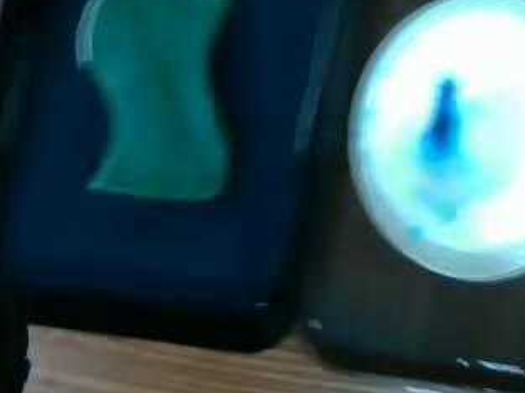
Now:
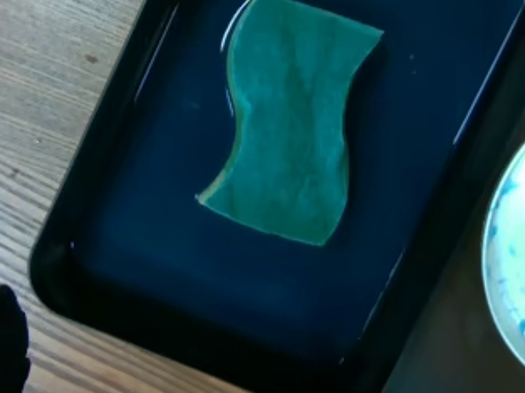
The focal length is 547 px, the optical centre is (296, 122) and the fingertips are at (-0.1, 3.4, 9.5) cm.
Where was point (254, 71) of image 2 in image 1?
[114, 57]
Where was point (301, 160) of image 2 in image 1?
[176, 128]
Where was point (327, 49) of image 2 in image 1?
[179, 23]
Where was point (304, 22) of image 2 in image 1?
[152, 4]
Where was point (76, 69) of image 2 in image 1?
out of view
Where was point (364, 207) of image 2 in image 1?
[246, 154]
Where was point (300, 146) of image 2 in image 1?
[173, 116]
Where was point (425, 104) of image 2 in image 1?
[280, 56]
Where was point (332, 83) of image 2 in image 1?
[189, 52]
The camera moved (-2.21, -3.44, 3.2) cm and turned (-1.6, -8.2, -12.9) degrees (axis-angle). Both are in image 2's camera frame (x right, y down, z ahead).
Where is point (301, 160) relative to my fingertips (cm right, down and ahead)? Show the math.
Same point in image 1: (176, 128)
Lens distortion: small
With the camera's turn undone = (176, 128) rotated by (1.6, 8.2, 12.9) degrees = (259, 95)
Parallax in y = 95 - 160 = -65 px
Pixels from centre = 95 - 122 = -27 px
Depth = (focal length · move down - pixels from centre · move ahead) / parallax = (547 · (-3.44) - (-27) · 3.2) / (-65) = (-1881.68 - (-86.4)) / (-65) = -1795.28 / (-65) = 27.6 cm
Right of the camera = (x - centre x) · depth / focal length = (301 - 296) · 27.6 / 547 = 0.3 cm
Down from the camera = (y - centre y) · depth / focal length = (160 - 122) · 27.6 / 547 = 1.9 cm
From the fingertips = (right, down, depth) - fingertips = (0.3, 1.9, 27.6) - (-0.1, 3.4, 9.5) = (0.4, -1.5, 18.1) cm
Between the fingers? no
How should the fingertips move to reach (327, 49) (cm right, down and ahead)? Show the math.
Same point in image 1: (179, 23)
Lens distortion: small
With the camera's turn undone = (179, 23) rotated by (1.6, 8.2, 12.9) degrees = (284, -6)
Parallax in y = -6 - 49 = -55 px
Pixels from centre = -6 - 122 = -128 px
Depth = (focal length · move down - pixels from centre · move ahead) / parallax = (547 · (-3.44) - (-128) · 3.2) / (-55) = (-1881.68 - (-409.6)) / (-55) = -1472.08 / (-55) = 26.8 cm
Right of the camera = (x - centre x) · depth / focal length = (327 - 296) · 26.8 / 547 = 1.5 cm
Down from the camera = (y - centre y) · depth / focal length = (49 - 122) · 26.8 / 547 = -3.6 cm
From the fingertips = (right, down, depth) - fingertips = (1.5, -3.6, 26.8) - (-0.1, 3.4, 9.5) = (1.6, -7.0, 17.3) cm
Between the fingers? no
